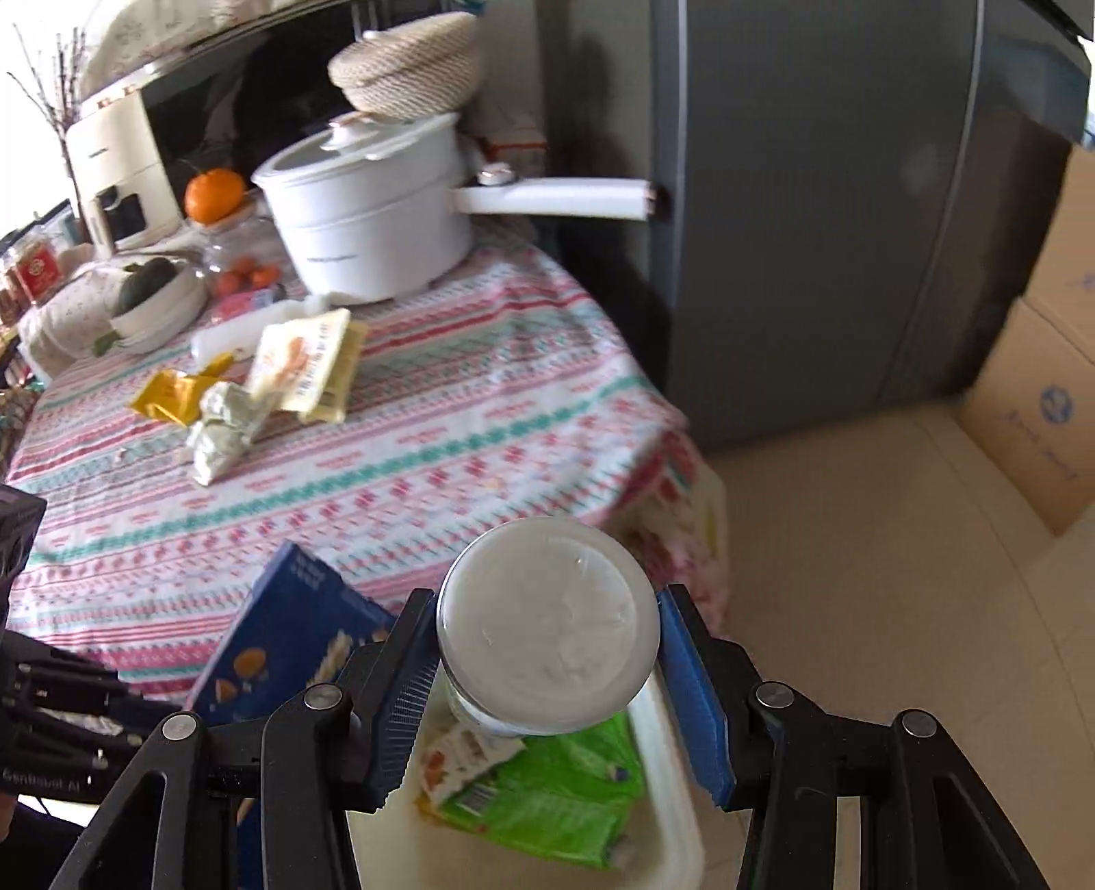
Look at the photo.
How wide is the bottle, for grasping purposes (centimetres)? 3.9
How far does the bottle lie from the point of view of this shot (centimetres)? 8.4
